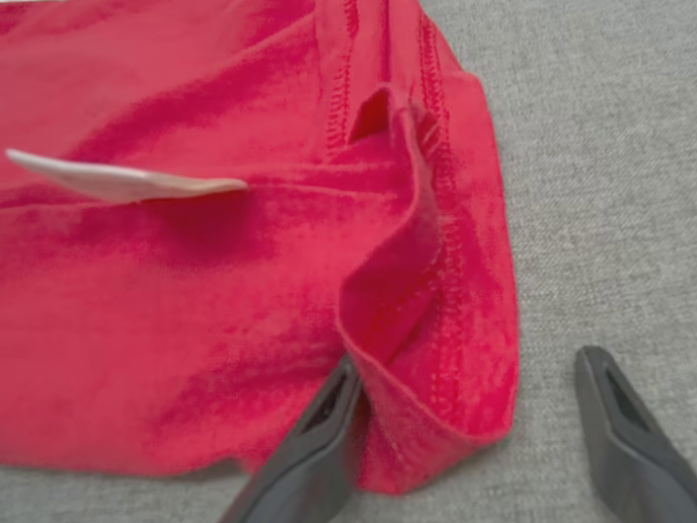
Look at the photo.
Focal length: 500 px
- For this image, is the camera closer to point (259,295) or not, when compared with point (605,384)?
Options: Yes | No
- No
- Point (177,407) from point (206,53), distance?
Options: 19.0 cm | 28.5 cm | 12.7 cm
- 12.7 cm
- Depth reading at point (243,461)?
Options: 17.3 cm | 10.3 cm
- 10.3 cm
- Which has more distance from the camera: point (177,407) or point (590,52)?
Options: point (590,52) | point (177,407)
- point (590,52)
- Which of point (153,470) or point (206,53) is the shorter distance from the camera?
Options: point (206,53) | point (153,470)
- point (153,470)
